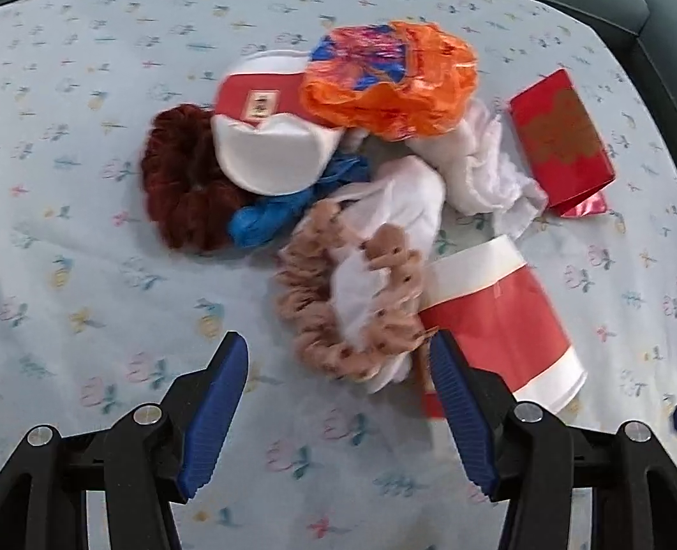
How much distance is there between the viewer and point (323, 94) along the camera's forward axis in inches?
6.18

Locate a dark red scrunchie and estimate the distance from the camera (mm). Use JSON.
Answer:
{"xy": [182, 184], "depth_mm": 186}

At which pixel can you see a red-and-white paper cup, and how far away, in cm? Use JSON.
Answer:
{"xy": [498, 324], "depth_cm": 15.6}

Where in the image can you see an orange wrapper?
(393, 81)

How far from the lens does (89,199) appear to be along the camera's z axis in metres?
0.201

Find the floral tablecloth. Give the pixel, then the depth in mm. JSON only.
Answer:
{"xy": [16, 215], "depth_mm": 191}

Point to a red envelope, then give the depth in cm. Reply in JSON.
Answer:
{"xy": [562, 139], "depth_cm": 21.0}

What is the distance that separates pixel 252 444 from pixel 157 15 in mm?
347

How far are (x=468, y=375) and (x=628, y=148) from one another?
30.0cm

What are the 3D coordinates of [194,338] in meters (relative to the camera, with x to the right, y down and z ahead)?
(-0.069, 0.032, 0.179)

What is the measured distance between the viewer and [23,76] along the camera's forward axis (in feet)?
0.770

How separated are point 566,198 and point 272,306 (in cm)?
18.2

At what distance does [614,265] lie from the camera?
0.215 metres

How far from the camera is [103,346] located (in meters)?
0.172

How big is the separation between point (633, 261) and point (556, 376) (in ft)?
0.433

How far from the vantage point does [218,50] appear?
0.253 metres

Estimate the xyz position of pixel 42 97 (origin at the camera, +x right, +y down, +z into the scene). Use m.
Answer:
(-0.242, -0.136, 0.227)

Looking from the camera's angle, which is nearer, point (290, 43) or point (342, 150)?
point (342, 150)

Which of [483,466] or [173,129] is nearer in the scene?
[483,466]

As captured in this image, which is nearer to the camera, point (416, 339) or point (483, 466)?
point (483, 466)

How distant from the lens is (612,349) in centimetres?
19.4

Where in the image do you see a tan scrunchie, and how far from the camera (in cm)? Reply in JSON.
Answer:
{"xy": [335, 305], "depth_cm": 15.9}

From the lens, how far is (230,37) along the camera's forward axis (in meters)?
0.261
